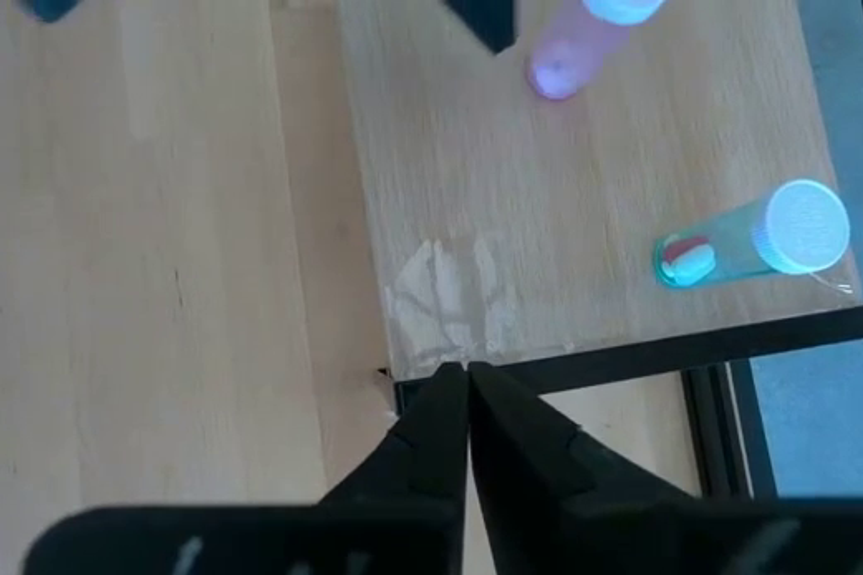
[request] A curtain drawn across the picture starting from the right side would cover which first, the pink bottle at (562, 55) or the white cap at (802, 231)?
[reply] the white cap
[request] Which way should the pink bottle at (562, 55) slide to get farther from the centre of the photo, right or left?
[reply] right
